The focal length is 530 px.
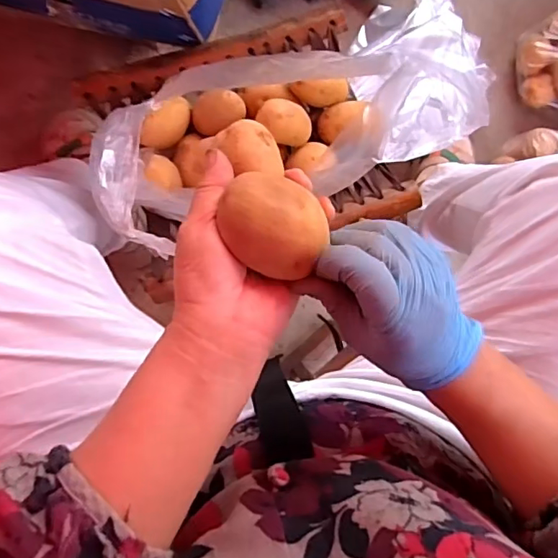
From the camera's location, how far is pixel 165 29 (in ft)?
1.838

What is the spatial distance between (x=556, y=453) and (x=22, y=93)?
861 millimetres

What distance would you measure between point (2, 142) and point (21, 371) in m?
0.632

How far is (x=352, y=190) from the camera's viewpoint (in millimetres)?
581

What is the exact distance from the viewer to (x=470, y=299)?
0.443 metres

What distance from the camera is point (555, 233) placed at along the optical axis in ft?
1.339

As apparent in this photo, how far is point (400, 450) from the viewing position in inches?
14.86

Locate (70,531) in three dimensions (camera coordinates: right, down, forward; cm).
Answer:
(-9.4, 11.6, 27.8)

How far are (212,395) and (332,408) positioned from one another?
5.47 inches

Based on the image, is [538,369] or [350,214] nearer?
[538,369]

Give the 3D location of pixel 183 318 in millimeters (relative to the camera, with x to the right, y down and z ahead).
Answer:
(-49, 20, 303)

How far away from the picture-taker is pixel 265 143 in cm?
33.5

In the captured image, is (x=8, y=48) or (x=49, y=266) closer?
(x=49, y=266)

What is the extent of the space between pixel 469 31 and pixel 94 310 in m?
0.752

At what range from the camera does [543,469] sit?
1.085 feet

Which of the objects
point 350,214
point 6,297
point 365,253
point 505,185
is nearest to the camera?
point 365,253

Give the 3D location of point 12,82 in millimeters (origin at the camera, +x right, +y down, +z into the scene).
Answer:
(-400, -306, 862)

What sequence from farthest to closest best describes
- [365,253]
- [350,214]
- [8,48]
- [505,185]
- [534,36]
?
[8,48] > [534,36] > [350,214] > [505,185] > [365,253]

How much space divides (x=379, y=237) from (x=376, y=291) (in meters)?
0.035

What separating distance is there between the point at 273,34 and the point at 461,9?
46.8 cm

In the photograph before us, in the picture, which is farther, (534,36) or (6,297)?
(534,36)

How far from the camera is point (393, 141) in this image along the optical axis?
455mm

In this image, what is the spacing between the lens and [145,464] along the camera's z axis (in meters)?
0.300
